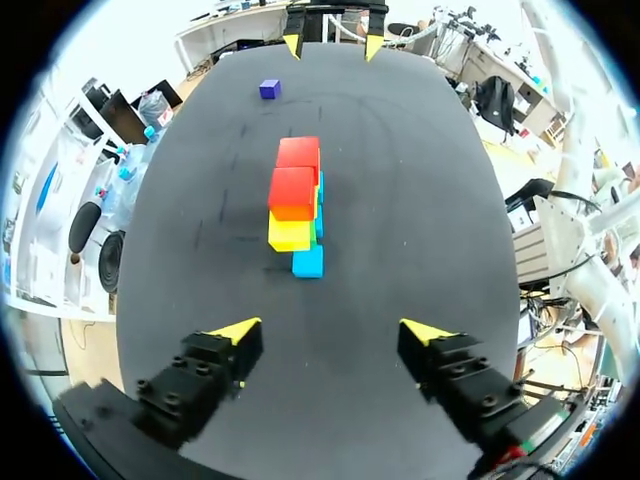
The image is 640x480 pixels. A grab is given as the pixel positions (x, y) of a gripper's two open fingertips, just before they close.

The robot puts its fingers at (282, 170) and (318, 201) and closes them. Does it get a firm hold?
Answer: No

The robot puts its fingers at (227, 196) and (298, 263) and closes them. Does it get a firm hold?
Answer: No

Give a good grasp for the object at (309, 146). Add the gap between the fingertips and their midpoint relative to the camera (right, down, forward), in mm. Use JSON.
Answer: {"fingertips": [[266, 196], [330, 201]], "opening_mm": 54, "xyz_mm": [-26, -38, 167]}

